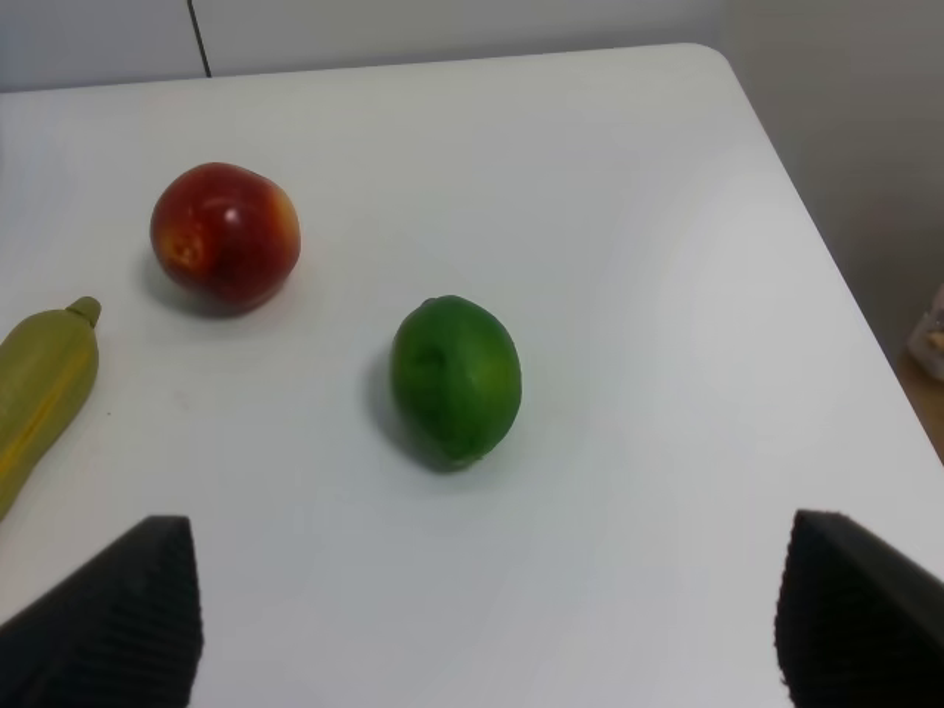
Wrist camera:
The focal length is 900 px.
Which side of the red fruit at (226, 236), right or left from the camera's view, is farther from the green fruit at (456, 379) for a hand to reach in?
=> left
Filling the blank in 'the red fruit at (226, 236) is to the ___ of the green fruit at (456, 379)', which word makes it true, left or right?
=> left
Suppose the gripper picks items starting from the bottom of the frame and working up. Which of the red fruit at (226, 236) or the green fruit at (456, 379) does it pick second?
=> the red fruit
